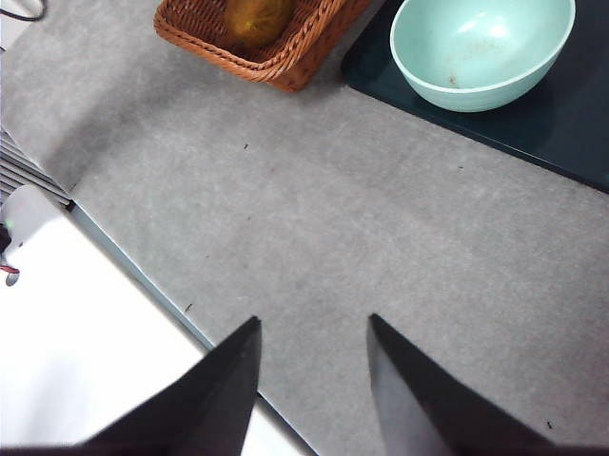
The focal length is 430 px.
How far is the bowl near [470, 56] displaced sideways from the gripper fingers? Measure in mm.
right by 129 millimetres
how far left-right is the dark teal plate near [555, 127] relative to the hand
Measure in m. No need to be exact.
right by 0.17 metres
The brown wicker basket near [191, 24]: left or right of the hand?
left
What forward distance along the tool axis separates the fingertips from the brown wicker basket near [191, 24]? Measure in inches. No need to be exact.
16 inches
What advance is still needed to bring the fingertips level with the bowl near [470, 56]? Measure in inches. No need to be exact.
11 inches
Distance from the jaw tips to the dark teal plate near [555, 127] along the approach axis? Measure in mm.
208 millimetres
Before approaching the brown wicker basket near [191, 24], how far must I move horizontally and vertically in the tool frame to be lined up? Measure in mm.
left by 127 millimetres, then up by 107 millimetres
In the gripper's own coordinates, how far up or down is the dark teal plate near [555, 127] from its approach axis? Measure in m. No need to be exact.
up by 0.03 metres
